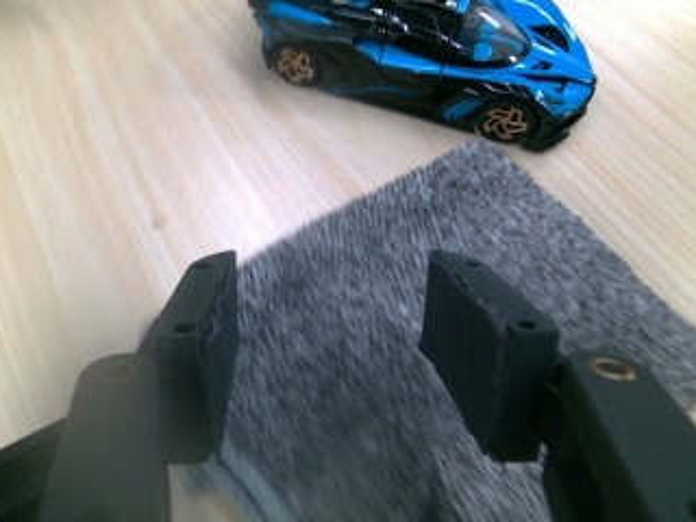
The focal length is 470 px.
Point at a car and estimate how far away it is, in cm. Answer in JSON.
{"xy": [429, 51], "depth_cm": 18.7}
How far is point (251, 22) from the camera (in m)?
0.234
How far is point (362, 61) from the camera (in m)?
0.190
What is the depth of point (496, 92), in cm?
18.1
